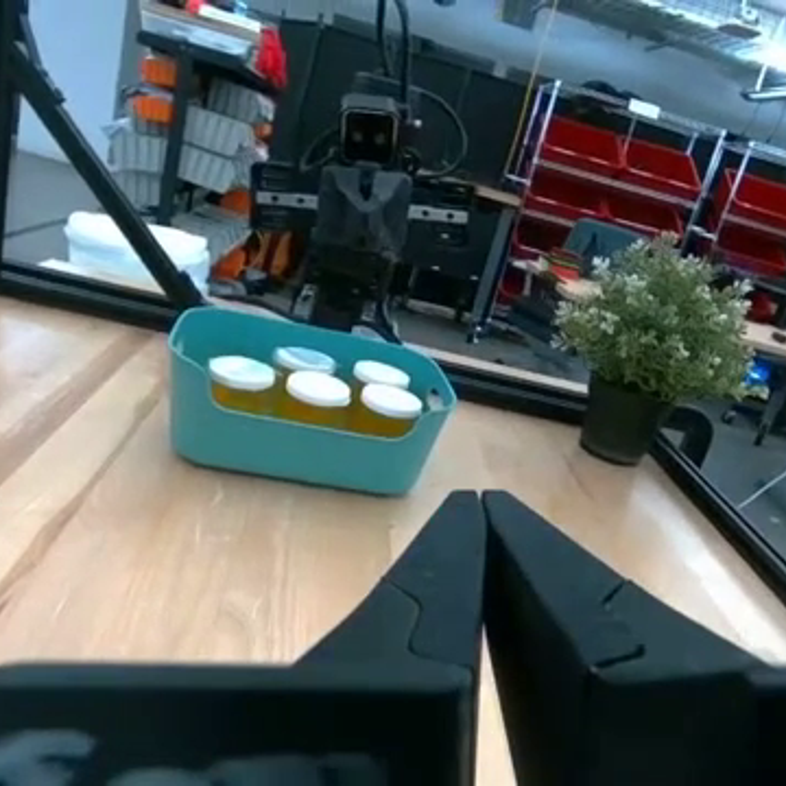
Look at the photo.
- If a short strip of tape had to go all the way around its width, which is it more likely to reach around, the bottle at (x=241, y=378) or the teal bin at (x=221, y=437)?
- the bottle
- If you need the shorter item, which of the bottle at (x=241, y=378) or the teal bin at (x=221, y=437) should you not choose?
- the teal bin
